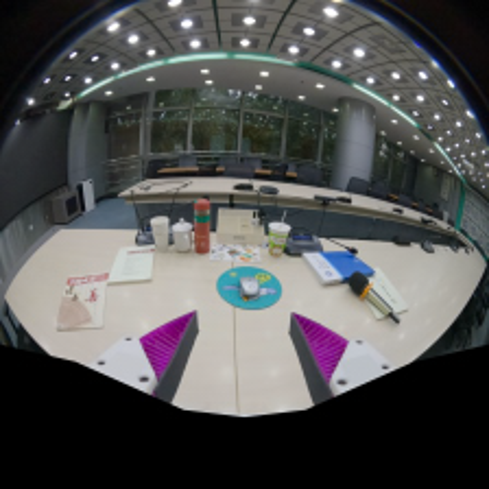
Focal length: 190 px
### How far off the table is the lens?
424 mm.

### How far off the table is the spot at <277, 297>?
0 mm.

